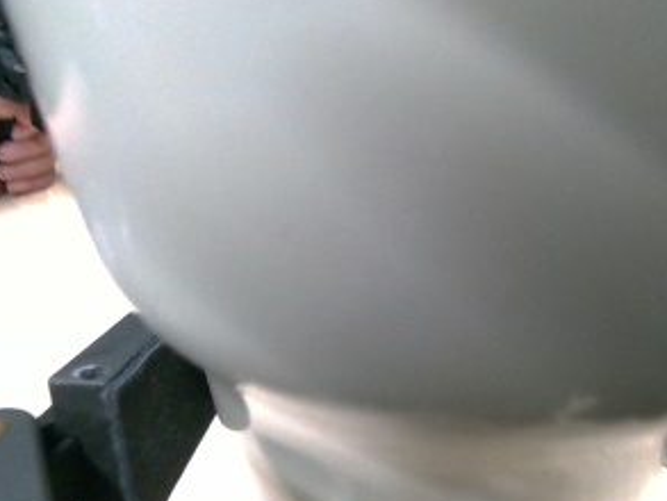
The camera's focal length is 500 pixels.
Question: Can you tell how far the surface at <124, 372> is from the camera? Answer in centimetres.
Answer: 6.7 cm

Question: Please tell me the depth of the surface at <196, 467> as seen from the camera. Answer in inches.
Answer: 8.0 in

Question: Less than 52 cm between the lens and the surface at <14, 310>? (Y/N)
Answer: Y

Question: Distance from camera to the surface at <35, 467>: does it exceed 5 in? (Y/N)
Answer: N

